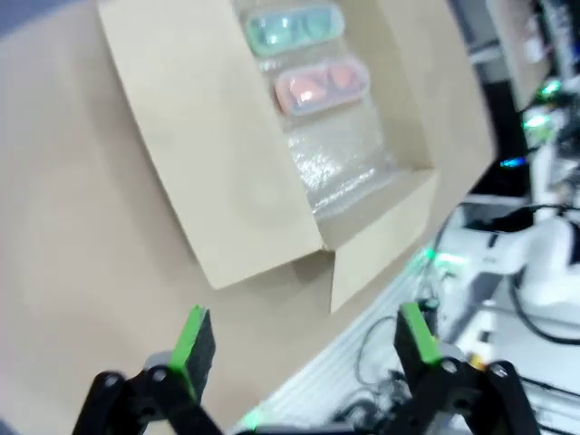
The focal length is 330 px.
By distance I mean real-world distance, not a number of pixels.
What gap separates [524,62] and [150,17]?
2241mm

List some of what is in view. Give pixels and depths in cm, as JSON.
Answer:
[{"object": "mint case", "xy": [294, 27], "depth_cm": 39.2}]

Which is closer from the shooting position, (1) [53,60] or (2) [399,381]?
(1) [53,60]

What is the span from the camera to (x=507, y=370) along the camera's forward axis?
8.8 centimetres

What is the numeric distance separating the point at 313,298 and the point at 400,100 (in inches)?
13.20

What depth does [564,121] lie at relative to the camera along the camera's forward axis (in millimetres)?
1560

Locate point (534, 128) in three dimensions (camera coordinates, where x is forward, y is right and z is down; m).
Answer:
(1.536, 1.475, -0.569)

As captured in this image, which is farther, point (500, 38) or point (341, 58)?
point (500, 38)

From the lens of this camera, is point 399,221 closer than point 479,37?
Yes

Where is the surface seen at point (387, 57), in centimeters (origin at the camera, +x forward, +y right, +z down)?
(44.6, 15.0, -25.3)

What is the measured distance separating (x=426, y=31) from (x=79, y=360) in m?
0.866

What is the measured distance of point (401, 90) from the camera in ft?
1.502

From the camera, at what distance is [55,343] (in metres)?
0.285

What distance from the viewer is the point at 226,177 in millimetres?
315

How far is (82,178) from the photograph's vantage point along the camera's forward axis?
299mm

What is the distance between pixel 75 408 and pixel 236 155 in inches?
14.14

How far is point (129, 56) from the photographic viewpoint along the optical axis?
0.888ft

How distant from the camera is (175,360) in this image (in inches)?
4.12
